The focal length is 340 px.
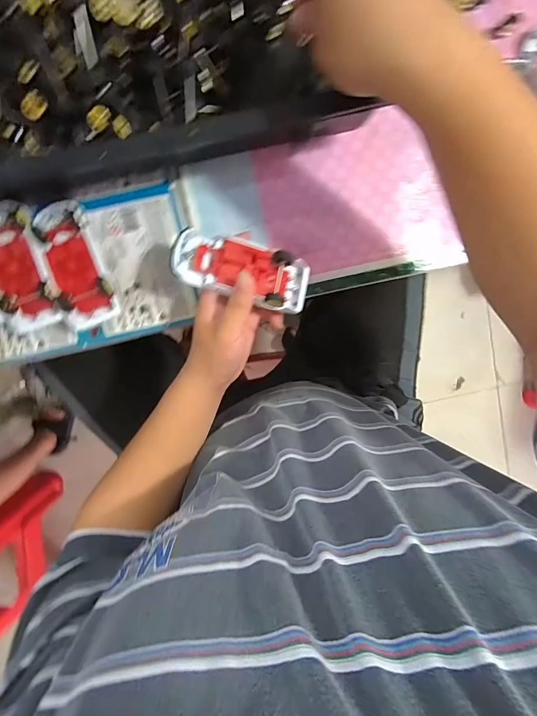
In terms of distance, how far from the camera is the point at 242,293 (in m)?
0.302

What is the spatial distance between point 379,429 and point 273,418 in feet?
0.357

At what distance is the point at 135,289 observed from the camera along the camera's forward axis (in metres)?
0.379

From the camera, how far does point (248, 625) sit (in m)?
0.185

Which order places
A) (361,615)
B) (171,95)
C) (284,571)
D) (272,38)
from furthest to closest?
1. (272,38)
2. (171,95)
3. (284,571)
4. (361,615)

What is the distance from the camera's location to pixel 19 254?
33.6 cm

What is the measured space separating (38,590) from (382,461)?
32.4 cm

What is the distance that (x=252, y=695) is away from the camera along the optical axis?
0.521 ft

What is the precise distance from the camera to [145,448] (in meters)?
0.354

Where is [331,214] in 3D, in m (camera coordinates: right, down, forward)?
(0.071, -0.162, 0.376)

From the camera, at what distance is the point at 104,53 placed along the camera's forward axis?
0.264m

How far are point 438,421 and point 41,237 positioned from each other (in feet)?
4.103

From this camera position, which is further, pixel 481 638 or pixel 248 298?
pixel 248 298

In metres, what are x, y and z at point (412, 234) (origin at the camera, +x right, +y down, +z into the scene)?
(0.163, -0.141, 0.379)

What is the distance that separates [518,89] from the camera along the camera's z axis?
0.199 meters

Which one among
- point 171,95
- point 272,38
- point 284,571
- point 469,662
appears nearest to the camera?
point 469,662

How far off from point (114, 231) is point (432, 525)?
396 mm

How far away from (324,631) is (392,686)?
37mm

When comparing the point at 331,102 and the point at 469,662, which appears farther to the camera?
the point at 331,102

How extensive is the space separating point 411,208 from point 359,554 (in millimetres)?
351

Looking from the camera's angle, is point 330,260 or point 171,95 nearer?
point 171,95

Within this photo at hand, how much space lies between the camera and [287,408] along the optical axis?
1.255 feet

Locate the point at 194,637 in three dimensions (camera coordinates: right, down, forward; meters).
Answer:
(-0.041, 0.155, 0.187)
